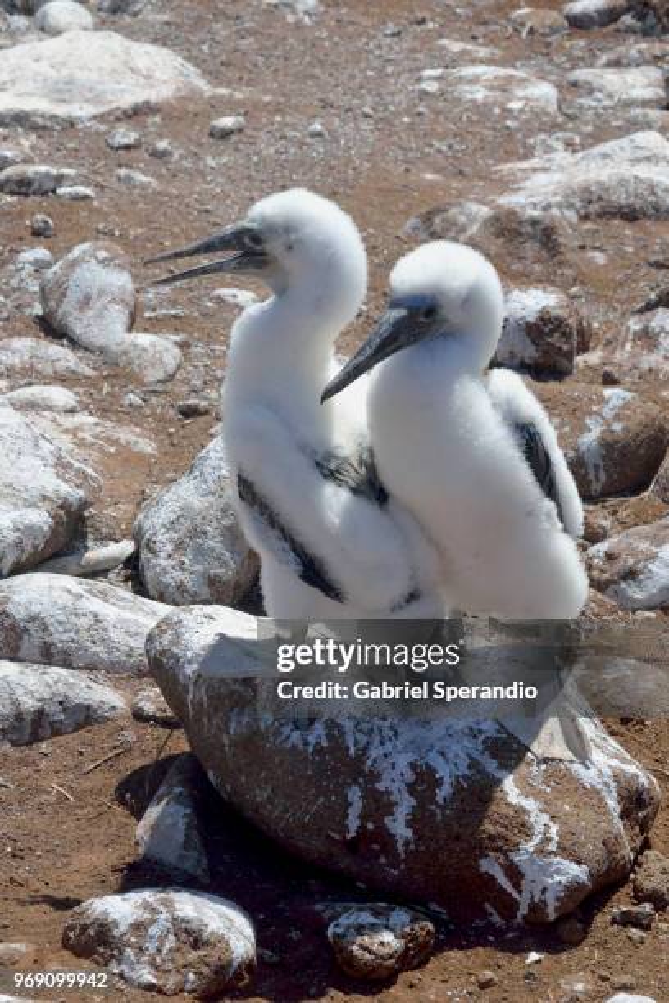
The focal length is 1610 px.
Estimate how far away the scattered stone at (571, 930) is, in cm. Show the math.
Edge pixels: (573, 915), (573, 946)
Real span: about 9.4 cm
Apparent span = 946 - 915 = 31 px
Distance = focal length * real span / apparent span = 1610 * 9.4 / 31 = 488.2 cm
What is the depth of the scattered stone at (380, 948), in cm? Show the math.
Edge pixels: (325, 934), (436, 934)
Real span: about 31.2 cm
Apparent span = 436 - 325 = 111 px
Distance = focal length * real span / apparent span = 1610 * 31.2 / 111 = 452.5 cm
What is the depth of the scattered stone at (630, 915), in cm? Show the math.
Edge pixels: (612, 911), (655, 918)
Real span: about 13.2 cm
Apparent span = sqrt((655 - 612)^2 + (918 - 911)^2) = 44 px
Distance = focal length * real span / apparent span = 1610 * 13.2 / 44 = 483.0 cm
